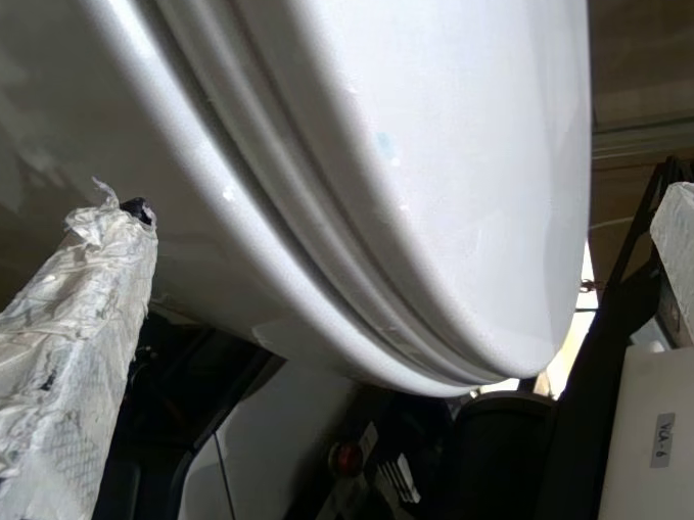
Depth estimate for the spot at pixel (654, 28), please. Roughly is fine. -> Approximately 159 centimeters
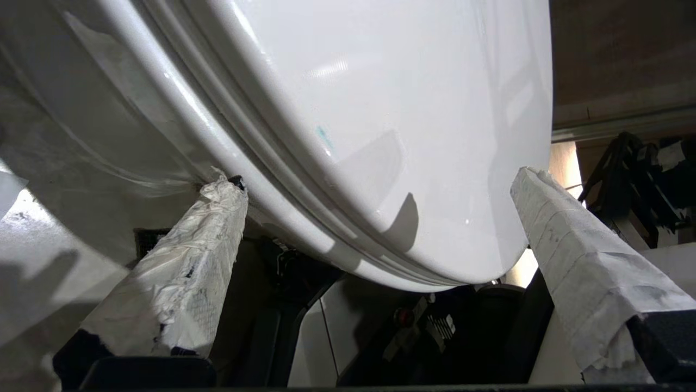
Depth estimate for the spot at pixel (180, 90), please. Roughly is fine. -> Approximately 13 centimeters
